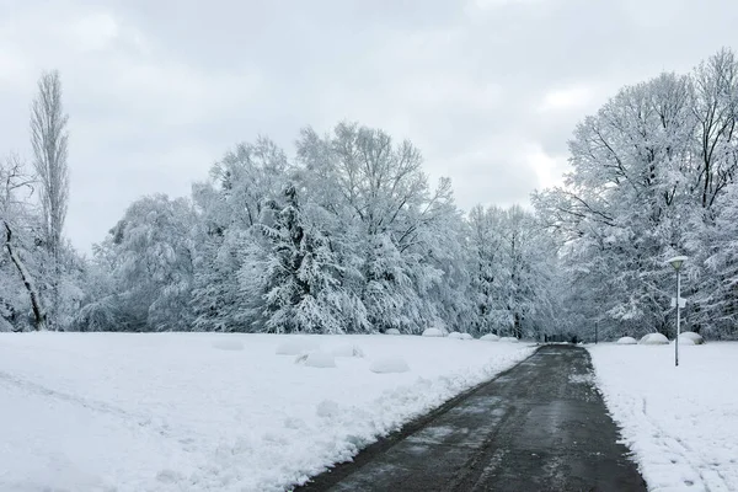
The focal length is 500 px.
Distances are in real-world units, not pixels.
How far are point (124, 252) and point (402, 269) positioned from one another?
70.5 feet

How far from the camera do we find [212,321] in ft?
119

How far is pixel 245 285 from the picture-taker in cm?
3180

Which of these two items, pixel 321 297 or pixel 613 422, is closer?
pixel 613 422

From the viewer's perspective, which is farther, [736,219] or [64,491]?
[736,219]

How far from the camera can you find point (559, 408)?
396 inches

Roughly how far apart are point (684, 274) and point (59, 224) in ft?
127

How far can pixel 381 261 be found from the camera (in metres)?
33.1

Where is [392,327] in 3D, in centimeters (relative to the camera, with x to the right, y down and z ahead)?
(164, 558, 3409)

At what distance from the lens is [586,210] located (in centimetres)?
3538

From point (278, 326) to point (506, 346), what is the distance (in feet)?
47.0

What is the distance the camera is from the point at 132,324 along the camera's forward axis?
4000 cm

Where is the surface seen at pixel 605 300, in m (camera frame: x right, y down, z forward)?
(16.95, 3.92, 35.78)

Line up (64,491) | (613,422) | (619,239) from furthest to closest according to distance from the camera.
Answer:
(619,239) → (613,422) → (64,491)

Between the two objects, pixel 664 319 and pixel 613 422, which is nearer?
pixel 613 422

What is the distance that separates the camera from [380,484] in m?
5.44

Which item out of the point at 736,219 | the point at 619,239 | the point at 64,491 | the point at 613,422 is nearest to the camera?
the point at 64,491

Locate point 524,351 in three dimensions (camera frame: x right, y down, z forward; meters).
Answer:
(8.67, 5.86, 27.86)

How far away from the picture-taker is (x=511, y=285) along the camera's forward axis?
49.6 m

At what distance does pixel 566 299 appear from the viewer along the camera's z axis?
132 ft

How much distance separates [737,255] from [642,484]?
1001 inches

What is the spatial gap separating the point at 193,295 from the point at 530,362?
26542 mm

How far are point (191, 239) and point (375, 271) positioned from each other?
51.3 ft
